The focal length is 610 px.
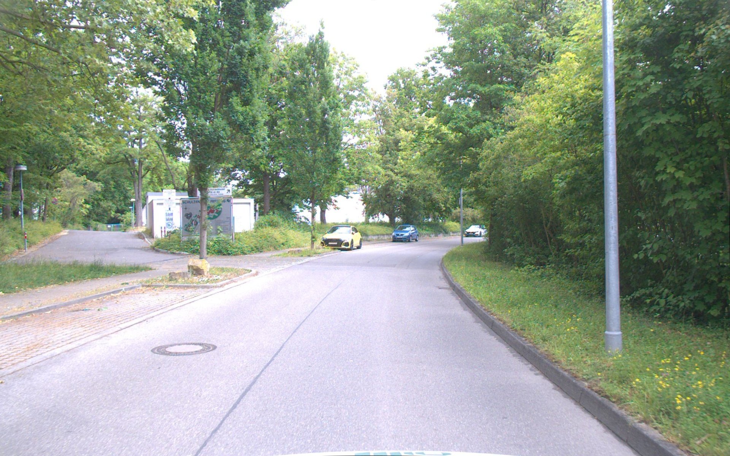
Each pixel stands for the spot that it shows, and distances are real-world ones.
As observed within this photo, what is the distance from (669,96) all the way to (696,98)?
1.02 meters

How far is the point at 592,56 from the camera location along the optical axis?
24.7 feet

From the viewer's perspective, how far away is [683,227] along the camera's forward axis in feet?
30.2

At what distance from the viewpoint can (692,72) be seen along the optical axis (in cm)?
738

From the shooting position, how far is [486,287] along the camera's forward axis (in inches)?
509

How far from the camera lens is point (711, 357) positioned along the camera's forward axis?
17.7ft

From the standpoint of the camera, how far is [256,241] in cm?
3274

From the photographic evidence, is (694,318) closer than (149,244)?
Yes

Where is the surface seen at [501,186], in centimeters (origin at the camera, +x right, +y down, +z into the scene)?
(421, -116, 1980)

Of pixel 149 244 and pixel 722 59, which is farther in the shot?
pixel 149 244

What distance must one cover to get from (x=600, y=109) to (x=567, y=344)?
4.01 m

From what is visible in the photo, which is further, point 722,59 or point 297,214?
point 297,214

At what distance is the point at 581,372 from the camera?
235 inches

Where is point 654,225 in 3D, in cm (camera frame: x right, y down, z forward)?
(448, 2, 970)

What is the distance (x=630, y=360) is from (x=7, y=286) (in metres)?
12.6

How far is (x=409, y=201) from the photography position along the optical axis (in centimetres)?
7192

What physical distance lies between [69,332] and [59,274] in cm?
797

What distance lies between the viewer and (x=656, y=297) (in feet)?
33.1

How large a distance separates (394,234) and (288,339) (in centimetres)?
4556

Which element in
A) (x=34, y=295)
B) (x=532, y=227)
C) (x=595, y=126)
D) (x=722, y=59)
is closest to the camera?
(x=722, y=59)

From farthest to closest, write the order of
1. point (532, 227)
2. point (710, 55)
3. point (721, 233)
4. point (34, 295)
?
1. point (532, 227)
2. point (34, 295)
3. point (721, 233)
4. point (710, 55)

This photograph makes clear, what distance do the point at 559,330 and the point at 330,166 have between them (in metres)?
24.9

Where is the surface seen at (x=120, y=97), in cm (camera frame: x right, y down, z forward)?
(-718, -348, 1760)
